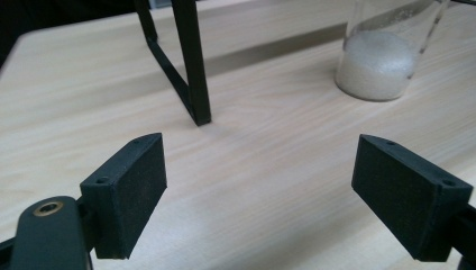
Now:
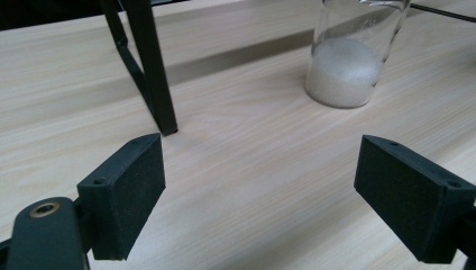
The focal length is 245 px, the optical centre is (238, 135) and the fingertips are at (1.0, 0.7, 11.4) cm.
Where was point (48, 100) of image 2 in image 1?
[86, 92]
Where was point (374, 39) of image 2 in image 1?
[410, 31]
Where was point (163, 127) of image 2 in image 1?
[198, 117]
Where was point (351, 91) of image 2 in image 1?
[385, 84]
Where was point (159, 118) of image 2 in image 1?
[195, 109]
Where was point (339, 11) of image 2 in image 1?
[375, 4]
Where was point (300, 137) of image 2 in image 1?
[331, 129]
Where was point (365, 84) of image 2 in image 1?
[400, 77]
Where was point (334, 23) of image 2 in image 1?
[368, 16]
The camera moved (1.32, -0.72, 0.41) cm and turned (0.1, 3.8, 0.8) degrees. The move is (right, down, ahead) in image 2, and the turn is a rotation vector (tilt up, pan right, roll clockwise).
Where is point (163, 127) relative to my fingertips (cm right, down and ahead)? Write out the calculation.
Same point in image 1: (198, 117)
Lens distortion: small
Corrected for the turn = (198, 117) rotated by (-0.1, -3.8, -0.8) degrees = (181, 118)
Disparity in x = 181 - 163 = 18 px
Pixels from centre = 181 - 238 = -57 px
Depth = (focal length · move right - pixels from centre · move ahead) / disparity = (245 · 1.32 - (-57) · 0.41) / 18 = (323.4 - (-23.37)) / 18 = 346.77 / 18 = 19.3 cm
Right of the camera = (x - centre x) · depth / focal length = (163 - 238) · 19.3 / 245 = -5.9 cm
Down from the camera = (y - centre y) · depth / focal length = (127 - 135) · 19.3 / 245 = -0.6 cm
Offset = (right, down, depth) - fingertips = (-5.9, -0.6, 19.3) - (1.0, 0.7, 11.4) = (-6.9, -1.3, 7.9) cm
Between the fingers? no
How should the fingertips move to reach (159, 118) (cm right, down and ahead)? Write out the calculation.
Same point in image 1: (195, 109)
Lens distortion: small
Corrected for the turn = (195, 109) rotated by (-0.1, -3.8, -0.8) degrees = (178, 110)
Disparity in x = 178 - 159 = 19 px
Pixels from centre = 178 - 238 = -60 px
Depth = (focal length · move right - pixels from centre · move ahead) / disparity = (245 · 1.32 - (-60) · 0.41) / 19 = (323.4 - (-24.6)) / 19 = 348 / 19 = 18.3 cm
Right of the camera = (x - centre x) · depth / focal length = (159 - 238) · 18.3 / 245 = -5.9 cm
Down from the camera = (y - centre y) · depth / focal length = (118 - 135) · 18.3 / 245 = -1.3 cm
Offset = (right, down, depth) - fingertips = (-5.9, -1.3, 18.3) - (1.0, 0.7, 11.4) = (-6.9, -2.0, 6.9) cm
Between the fingers? no
